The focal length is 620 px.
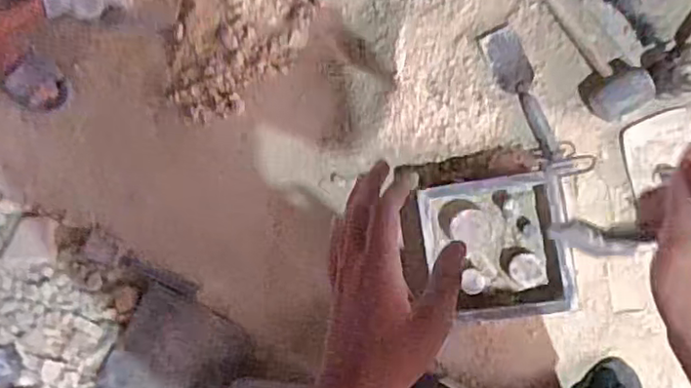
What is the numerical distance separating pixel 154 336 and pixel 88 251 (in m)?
0.23

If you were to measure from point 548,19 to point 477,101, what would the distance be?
7.95 inches

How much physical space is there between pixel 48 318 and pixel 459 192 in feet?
2.87

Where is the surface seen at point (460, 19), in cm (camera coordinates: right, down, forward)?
(21.9, -33.5, 118.5)

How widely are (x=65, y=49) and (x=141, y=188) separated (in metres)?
0.33

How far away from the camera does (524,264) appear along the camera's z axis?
41.76 inches

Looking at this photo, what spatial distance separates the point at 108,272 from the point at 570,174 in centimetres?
94.4

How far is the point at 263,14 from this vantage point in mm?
1238

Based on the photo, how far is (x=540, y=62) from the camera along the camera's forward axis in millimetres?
1155

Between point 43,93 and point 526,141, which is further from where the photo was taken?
point 43,93

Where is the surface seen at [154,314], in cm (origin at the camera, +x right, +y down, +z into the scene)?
(-39.3, 24.8, 127.7)

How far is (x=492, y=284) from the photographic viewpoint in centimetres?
107.2

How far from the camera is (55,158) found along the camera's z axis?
1.34 metres

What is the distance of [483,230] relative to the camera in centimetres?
108.4

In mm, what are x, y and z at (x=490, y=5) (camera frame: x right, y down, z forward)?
(276, -360, 1181)

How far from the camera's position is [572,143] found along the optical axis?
1.14 metres

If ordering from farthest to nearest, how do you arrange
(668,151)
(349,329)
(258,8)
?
1. (258,8)
2. (668,151)
3. (349,329)

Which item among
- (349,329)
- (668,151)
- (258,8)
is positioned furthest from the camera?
(258,8)

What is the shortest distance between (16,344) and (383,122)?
2.851 ft

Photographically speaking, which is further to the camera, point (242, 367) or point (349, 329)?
point (242, 367)

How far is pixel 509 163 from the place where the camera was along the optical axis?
45.49 inches

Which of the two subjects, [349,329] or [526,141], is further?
[526,141]

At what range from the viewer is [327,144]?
1.23m
